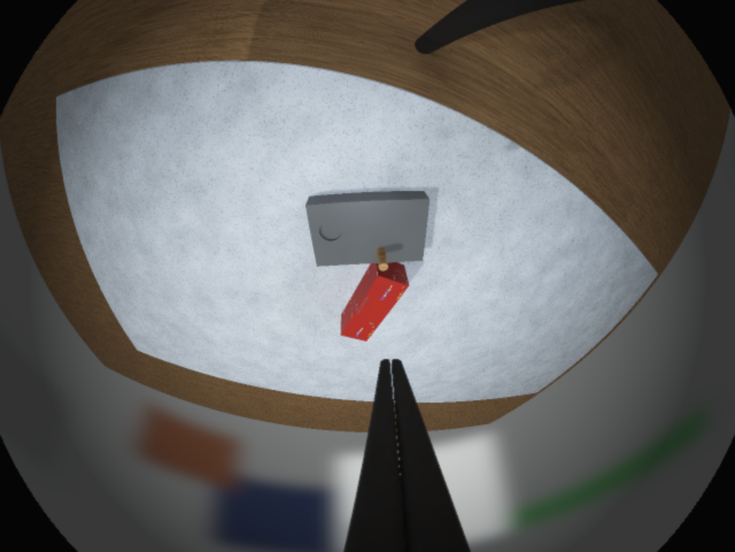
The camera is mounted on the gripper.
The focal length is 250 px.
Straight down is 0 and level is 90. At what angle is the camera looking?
41°
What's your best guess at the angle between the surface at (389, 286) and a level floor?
1°
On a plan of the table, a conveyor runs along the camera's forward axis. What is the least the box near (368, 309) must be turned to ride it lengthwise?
28°
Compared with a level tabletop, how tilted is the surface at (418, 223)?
0°
